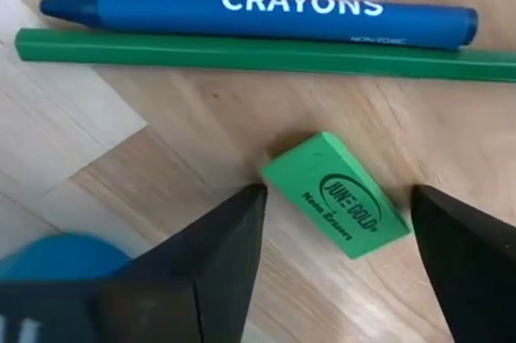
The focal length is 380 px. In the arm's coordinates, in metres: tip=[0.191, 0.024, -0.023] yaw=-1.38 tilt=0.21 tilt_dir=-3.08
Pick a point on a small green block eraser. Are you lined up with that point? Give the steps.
Small green block eraser: at (333, 210)
Where the gripper would land: (341, 199)
Gap right in the image ≈ -0.002 m
Gap up in the image ≈ 0.004 m
Image right, in the arm's axes = (cos(yaw), sin(yaw)) = (cos(-1.38), sin(-1.38)) = (0.190, -0.982)
Image up, in the arm's axes = (-sin(yaw), cos(yaw)) = (0.982, 0.190)
Move = gap right * image right + gap up * image up = -0.002 * (0.190, -0.982) + 0.004 * (0.982, 0.190) = (0.004, 0.003) m
Goal = tip + move = (0.191, 0.024) + (0.004, 0.003) = (0.195, 0.027) m
Distance to move = sqrt(0.004^2 + 0.003^2) = 0.005 m
Lined up (within 0.02 m)? 0.005 < 0.02, so yes
